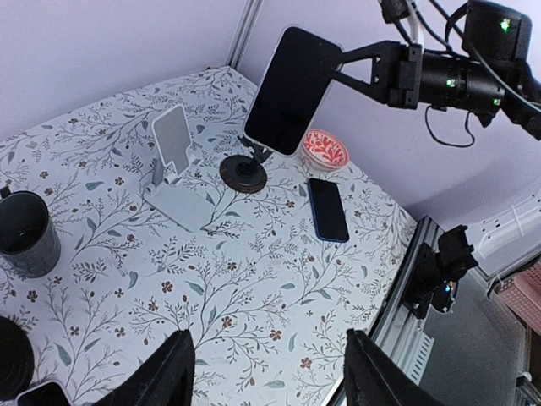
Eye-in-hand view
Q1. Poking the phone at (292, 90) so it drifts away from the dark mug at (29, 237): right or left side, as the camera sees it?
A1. Left.

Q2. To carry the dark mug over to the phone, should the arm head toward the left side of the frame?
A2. No.

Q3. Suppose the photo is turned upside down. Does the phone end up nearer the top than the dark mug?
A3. No.

